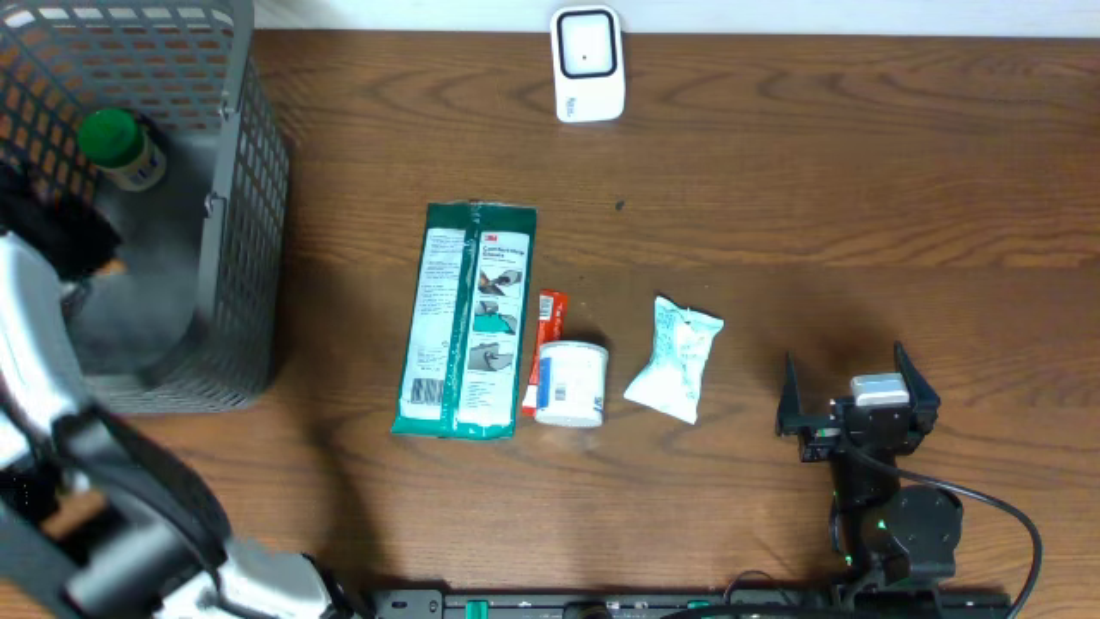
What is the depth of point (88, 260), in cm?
72.3
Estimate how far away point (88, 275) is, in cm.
73.4
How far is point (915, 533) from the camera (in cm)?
58.9
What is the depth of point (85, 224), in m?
0.72
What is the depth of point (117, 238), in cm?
72.8
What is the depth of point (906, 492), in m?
0.60
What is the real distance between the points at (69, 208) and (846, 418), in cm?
72.9
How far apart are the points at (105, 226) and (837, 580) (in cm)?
74.2
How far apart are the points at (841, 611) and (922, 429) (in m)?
0.17
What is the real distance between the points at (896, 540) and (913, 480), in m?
0.05
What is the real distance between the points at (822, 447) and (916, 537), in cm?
13.9
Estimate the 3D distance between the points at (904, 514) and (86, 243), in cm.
74.0
